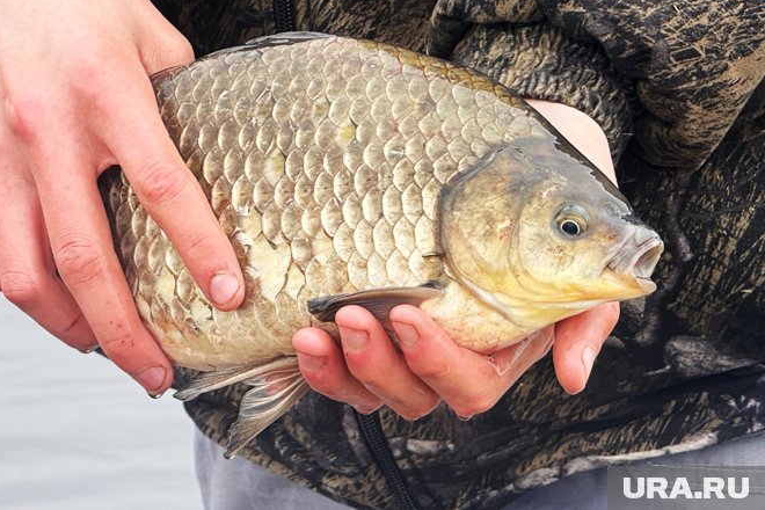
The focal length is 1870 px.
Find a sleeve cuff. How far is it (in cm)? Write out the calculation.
Location: (555, 74)
Edge pixels: (467, 33), (636, 114)
Apparent span = √((636 − 467)² + (114 − 33)²) = 187 px
Actual span ≈ 7.0 cm
Distance from the camera = focal length × actual span ÷ apparent span = 1870 × 7.0 ÷ 187 = 70.0 cm
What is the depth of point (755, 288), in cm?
76.4
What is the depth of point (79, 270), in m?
0.64
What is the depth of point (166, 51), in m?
0.67
